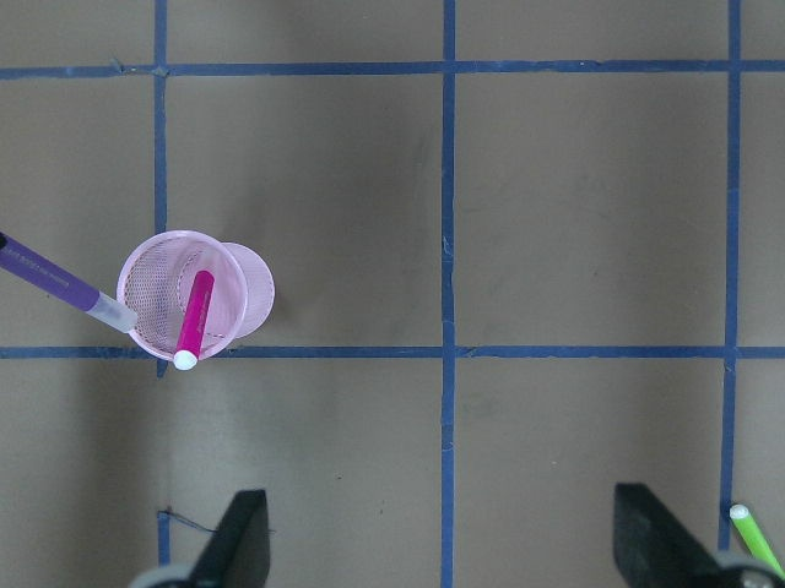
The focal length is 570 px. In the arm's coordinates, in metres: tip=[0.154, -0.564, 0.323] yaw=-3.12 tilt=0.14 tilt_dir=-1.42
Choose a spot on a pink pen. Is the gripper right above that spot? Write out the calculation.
Pink pen: pixel (189, 346)
Where the gripper would land: (417, 370)
Error right in the image ≈ -0.153 m
Error up in the image ≈ 0.030 m
Image right, in the arm's axes = (cos(yaw), sin(yaw)) = (cos(-3.12), sin(-3.12)) = (-1.000, -0.022)
Image up, in the arm's axes = (-sin(yaw), cos(yaw)) = (0.022, -1.000)
Move = error right × image right + error up × image up = -0.153 × (-1.000, -0.022) + 0.030 × (0.022, -1.000) = (0.154, -0.027) m
Target = tip + move = (0.154, -0.564) + (0.154, -0.027) = (0.308, -0.591) m
Length of the move = √(0.154² + (-0.027)²) = 0.156 m
Lined up (within 0.02 m)? 0.156 ≥ 0.02, so no
